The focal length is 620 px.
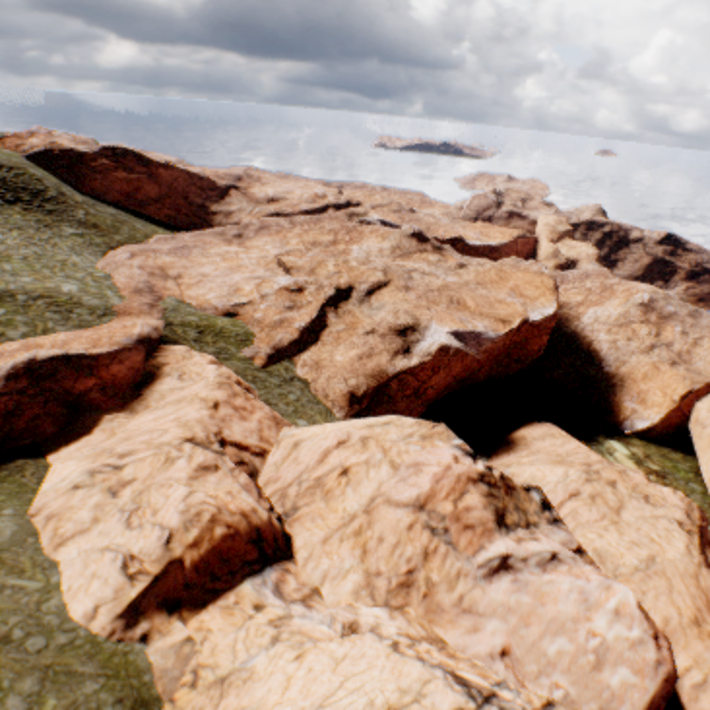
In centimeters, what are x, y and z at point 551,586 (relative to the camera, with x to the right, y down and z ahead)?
(710, 815, 2201)

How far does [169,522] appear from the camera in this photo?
2208 cm

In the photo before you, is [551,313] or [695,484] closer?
[695,484]

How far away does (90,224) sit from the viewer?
2330 inches

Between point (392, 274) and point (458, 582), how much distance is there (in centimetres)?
3392

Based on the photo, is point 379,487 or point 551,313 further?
point 551,313

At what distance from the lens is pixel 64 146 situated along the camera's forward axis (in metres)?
68.4

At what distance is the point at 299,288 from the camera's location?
49.8m

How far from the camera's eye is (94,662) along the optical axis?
18.6 m

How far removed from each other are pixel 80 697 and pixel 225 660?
3535 mm

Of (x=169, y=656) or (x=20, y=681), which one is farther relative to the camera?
(x=169, y=656)

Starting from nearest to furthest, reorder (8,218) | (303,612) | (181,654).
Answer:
(181,654) → (303,612) → (8,218)

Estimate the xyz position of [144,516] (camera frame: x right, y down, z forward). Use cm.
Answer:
(-690, 536, 2263)

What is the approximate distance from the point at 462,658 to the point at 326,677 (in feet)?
11.5

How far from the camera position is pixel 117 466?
84.4 ft

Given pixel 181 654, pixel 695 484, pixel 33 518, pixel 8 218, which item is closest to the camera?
pixel 181 654

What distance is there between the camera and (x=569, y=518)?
3240cm

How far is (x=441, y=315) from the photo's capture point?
45.3 meters

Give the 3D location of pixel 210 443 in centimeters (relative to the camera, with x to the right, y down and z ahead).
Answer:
(-591, 362, 2779)

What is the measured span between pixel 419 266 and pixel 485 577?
132 feet

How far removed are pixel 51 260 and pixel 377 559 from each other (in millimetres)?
36770

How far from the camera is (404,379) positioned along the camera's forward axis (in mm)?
40943

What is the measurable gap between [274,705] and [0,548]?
11934 millimetres
